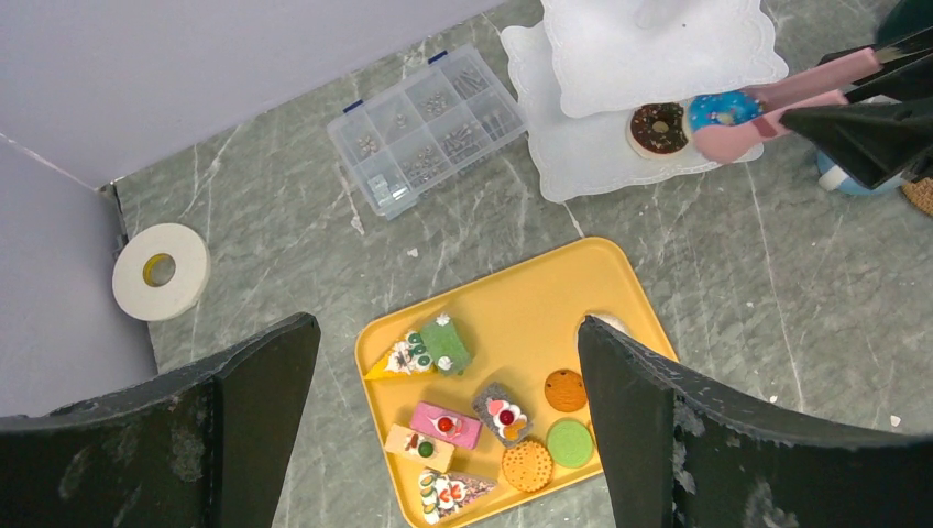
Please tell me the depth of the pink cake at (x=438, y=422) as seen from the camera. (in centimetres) 44.9 centimetres
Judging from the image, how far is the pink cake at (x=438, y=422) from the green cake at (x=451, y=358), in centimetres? 6.2 centimetres
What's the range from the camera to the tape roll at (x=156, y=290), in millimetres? 559 millimetres
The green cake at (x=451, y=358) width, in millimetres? 34 millimetres
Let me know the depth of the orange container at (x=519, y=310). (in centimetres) 51.3 centimetres
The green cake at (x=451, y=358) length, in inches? 2.3 inches
